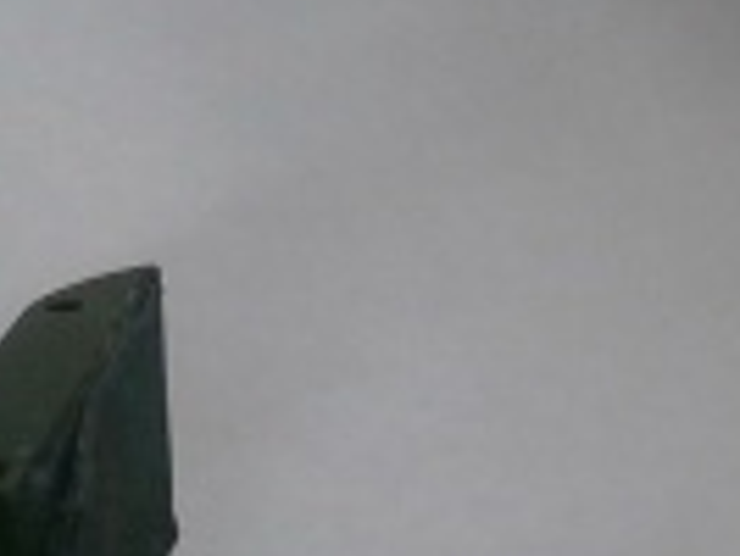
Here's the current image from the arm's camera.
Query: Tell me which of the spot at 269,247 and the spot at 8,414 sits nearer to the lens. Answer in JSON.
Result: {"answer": "spot at 8,414"}
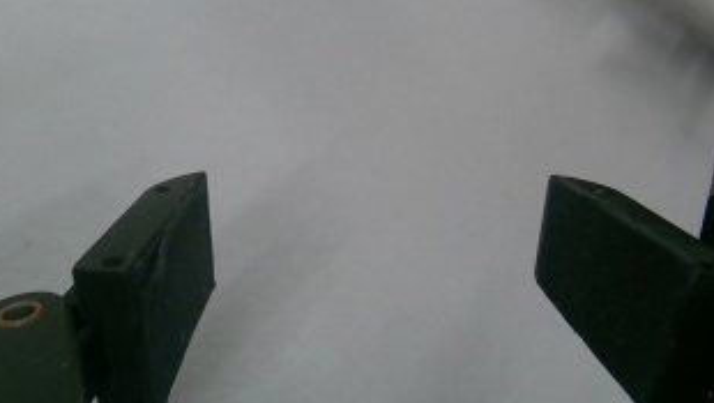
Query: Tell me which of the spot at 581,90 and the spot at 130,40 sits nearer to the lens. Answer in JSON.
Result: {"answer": "spot at 130,40"}
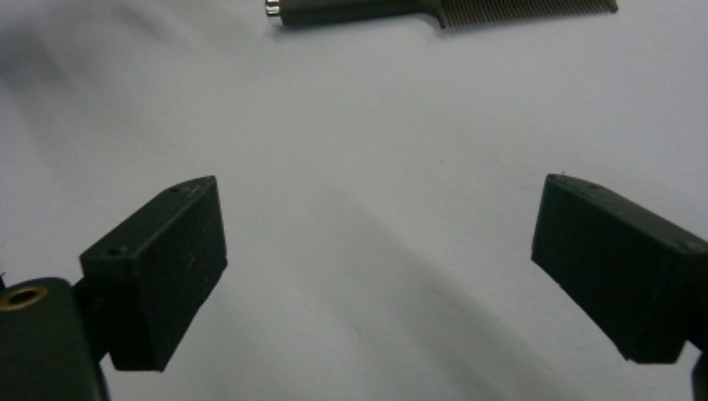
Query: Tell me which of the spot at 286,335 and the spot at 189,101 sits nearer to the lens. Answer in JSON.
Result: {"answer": "spot at 286,335"}
